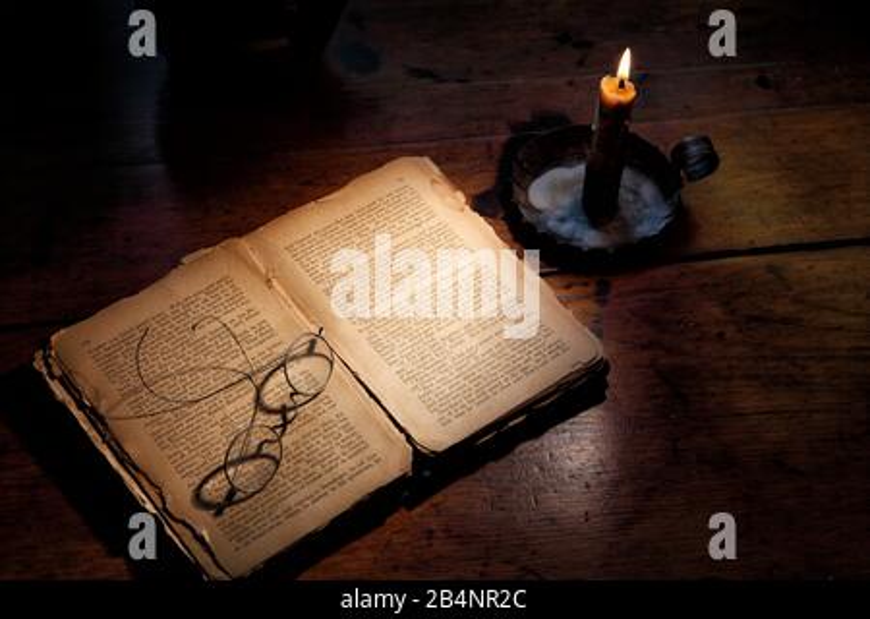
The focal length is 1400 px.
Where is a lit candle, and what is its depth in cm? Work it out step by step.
Position in the image: (608, 144)
Edges: (596, 225), (627, 49)
Size in the image = √((627 − 596)² + (225 − 49)²) = 179 px
Actual size ≈ 9.8 cm
Depth = focal length × actual size ÷ size in the image = 1400 × 9.8 ÷ 179 = 76.6 cm
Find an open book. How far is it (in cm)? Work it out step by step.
Position in the image: (310, 364)
Edges: (93, 442), (546, 287)
Size in the image = √((546 − 93)² + (442 − 287)²) = 479 px
Actual size ≈ 25.0 cm
Depth = focal length × actual size ÷ size in the image = 1400 × 25.0 ÷ 479 = 73.1 cm
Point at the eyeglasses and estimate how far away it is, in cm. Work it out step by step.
Position in the image: (265, 409)
Edges: (194, 501), (302, 333)
Size in the image = √((302 − 194)² + (501 − 333)²) = 200 px
Actual size ≈ 10.3 cm
Depth = focal length × actual size ÷ size in the image = 1400 × 10.3 ÷ 200 = 72.1 cm
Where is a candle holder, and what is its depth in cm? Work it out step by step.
Position in the image: (637, 192)
Edges: (513, 196), (714, 171)
Size in the image = √((714 − 513)² + (196 − 171)²) = 203 px
Actual size ≈ 11.8 cm
Depth = focal length × actual size ÷ size in the image = 1400 × 11.8 ÷ 203 = 81.4 cm
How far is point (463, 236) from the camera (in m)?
0.784
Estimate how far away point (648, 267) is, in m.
0.797
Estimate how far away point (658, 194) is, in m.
0.819
